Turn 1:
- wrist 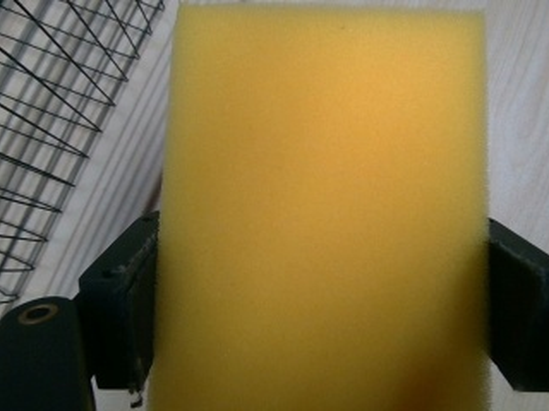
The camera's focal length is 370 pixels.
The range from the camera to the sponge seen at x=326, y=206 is 0.07 m.
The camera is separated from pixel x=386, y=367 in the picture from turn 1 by 0.07 m.
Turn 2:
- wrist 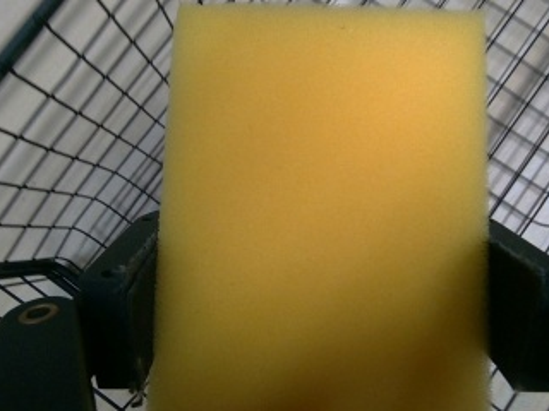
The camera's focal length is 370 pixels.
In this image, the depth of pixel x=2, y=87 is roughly 0.16 m.
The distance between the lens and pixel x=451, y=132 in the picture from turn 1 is 0.08 m.
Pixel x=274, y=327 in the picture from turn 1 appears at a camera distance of 0.07 m.
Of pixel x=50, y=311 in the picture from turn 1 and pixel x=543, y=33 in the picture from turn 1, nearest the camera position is pixel x=50, y=311 in the picture from turn 1.
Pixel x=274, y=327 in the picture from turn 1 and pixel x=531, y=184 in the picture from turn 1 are 0.16 m apart.
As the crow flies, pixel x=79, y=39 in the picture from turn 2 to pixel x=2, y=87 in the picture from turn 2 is 0.04 m.
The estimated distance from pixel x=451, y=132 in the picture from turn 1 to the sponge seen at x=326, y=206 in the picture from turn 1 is 0.03 m.
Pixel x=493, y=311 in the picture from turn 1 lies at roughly 0.08 m from the camera.
